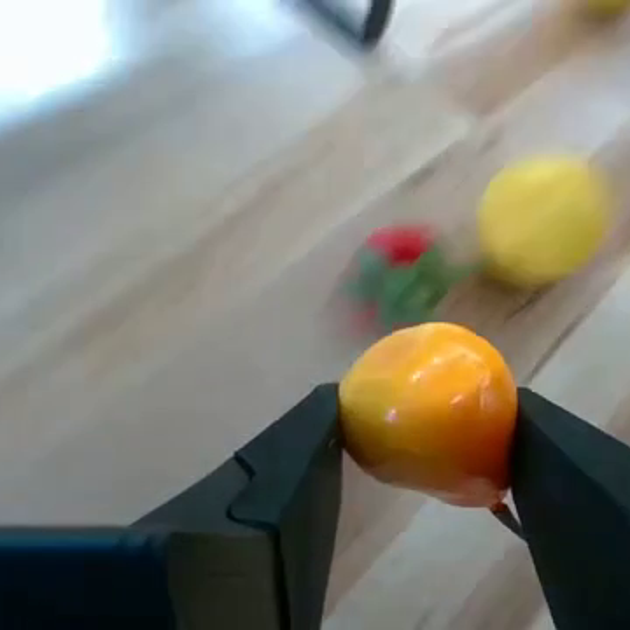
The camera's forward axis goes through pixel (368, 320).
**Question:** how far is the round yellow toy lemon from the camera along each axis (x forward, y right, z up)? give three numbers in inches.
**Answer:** (7.4, 2.3, 1.4)

